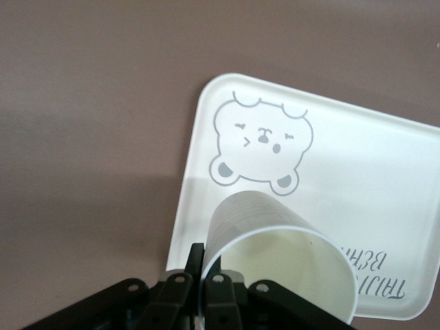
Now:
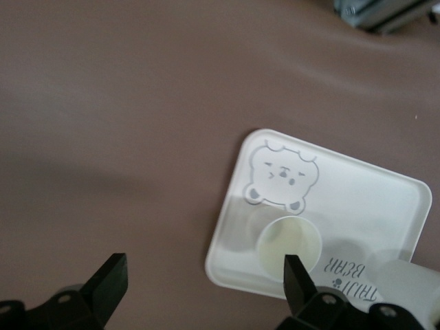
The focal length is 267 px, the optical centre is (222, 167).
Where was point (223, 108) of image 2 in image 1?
[164, 49]
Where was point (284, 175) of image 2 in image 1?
[265, 140]
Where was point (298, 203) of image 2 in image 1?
[288, 177]
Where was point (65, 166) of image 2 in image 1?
out of view
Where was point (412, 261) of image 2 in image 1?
out of view
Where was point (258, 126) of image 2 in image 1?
[220, 71]
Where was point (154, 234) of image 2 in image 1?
[86, 242]
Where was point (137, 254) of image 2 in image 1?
[66, 273]
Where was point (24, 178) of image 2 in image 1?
out of view
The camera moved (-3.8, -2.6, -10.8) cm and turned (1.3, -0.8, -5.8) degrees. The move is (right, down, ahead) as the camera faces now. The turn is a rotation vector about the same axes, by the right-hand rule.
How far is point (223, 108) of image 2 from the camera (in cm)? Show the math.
Same point in image 1: (164, 49)
Lens distortion: small
Corrected for the turn = (164, 49) rotated by (-1.3, 0.8, 5.8) degrees = (180, 51)
Shift in y = 51 - 108 = -57 px
Pixels from centre = 51 - 167 = -116 px
Depth = (focal length * move down - pixels from centre * move ahead) / shift = (267 * (-2.6) - (-116) * (-10.8)) / (-57) = (-694.2 - 1252.8) / (-57) = -1947 / (-57) = 34.2 cm
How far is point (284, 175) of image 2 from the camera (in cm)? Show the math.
Same point in image 1: (265, 140)
Lens distortion: small
Corrected for the turn = (265, 140) rotated by (-1.3, 0.8, 5.8) degrees = (271, 151)
Shift in y = 151 - 175 = -24 px
Pixels from centre = 151 - 167 = -16 px
Depth = (focal length * move down - pixels from centre * move ahead) / shift = (267 * (-2.6) - (-16) * (-10.8)) / (-24) = (-694.2 - 172.8) / (-24) = -867 / (-24) = 36.1 cm
